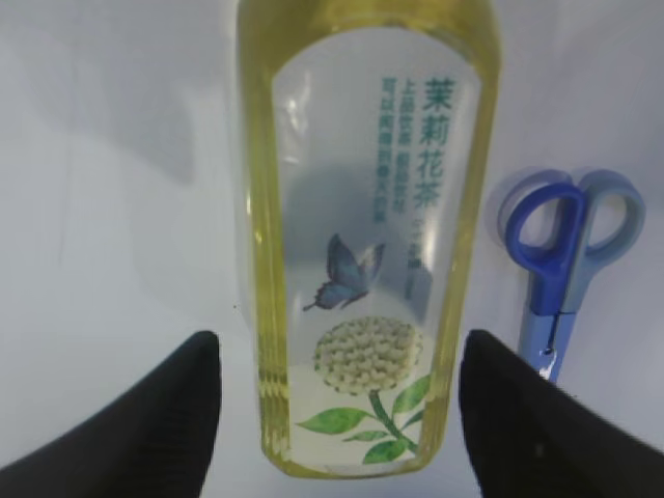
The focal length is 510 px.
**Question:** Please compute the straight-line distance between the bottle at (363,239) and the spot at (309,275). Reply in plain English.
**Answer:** That's roughly 1.6 cm.

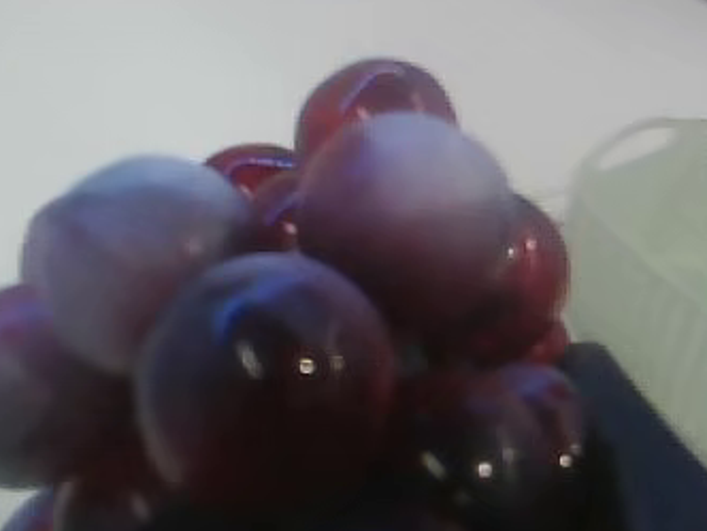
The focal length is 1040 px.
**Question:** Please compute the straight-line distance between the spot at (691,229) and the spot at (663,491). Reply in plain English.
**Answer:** That's roughly 53.6 cm.

